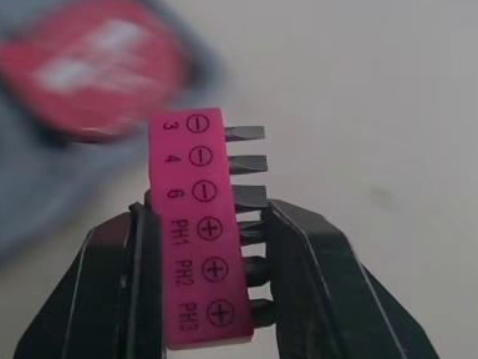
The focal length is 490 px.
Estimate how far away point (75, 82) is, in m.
0.176
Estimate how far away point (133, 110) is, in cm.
17.5
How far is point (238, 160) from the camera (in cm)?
10.5
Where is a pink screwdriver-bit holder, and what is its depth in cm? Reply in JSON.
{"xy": [197, 238], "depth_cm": 9.1}
